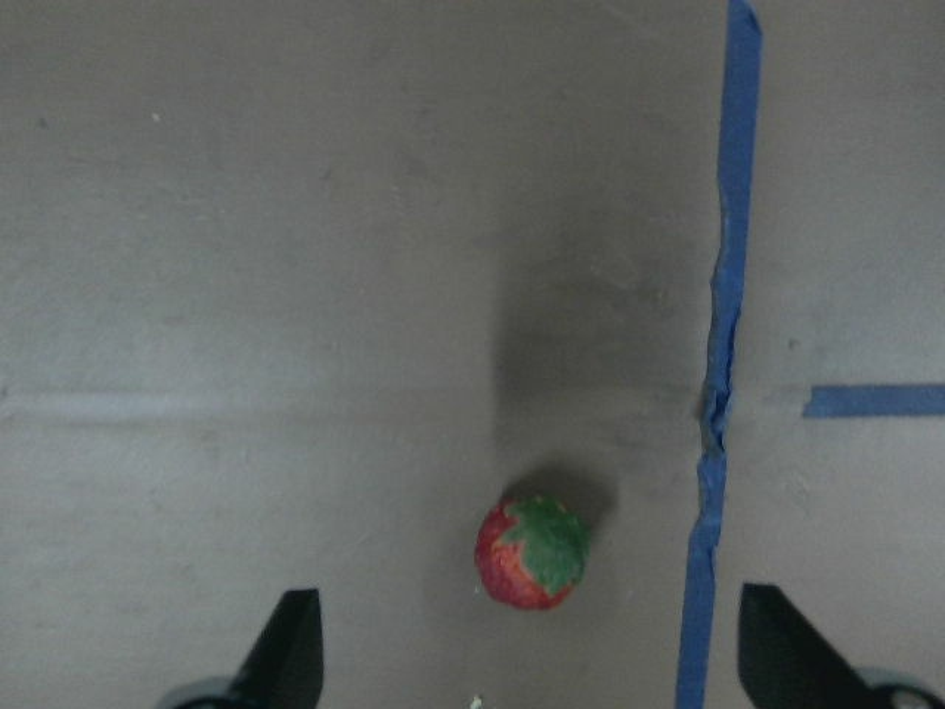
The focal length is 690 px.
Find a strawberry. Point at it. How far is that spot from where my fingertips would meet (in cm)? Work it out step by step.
Where the fingertips would meet: pixel (526, 603), depth ≈ 16.0 cm
Strawberry: pixel (533, 545), depth ≈ 18.7 cm
Ahead = object depth - fingertip depth = 18.7 - 16.0 = 2.7 cm
Right of the fingertips ≈ 0.4 cm
Down from the fingertips ≈ -0.6 cm
Total distance = √(ahead² + right² + down²) = √(2.7² + 0.4² + (-0.6)²) = 2.8 cm
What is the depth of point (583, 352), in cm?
20.2
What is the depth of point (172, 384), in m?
0.200
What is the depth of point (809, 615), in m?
0.226
